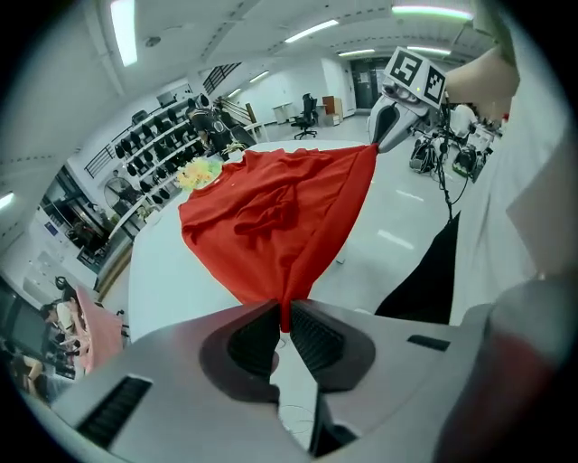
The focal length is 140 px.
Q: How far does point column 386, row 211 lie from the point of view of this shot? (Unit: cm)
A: 114.2
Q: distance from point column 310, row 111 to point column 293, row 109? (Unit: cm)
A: 232.7
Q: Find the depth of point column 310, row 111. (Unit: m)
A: 2.683
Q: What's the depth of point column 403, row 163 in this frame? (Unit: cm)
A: 154.2
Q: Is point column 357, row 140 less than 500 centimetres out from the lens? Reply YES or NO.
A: YES
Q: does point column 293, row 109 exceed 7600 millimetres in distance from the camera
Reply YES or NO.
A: NO
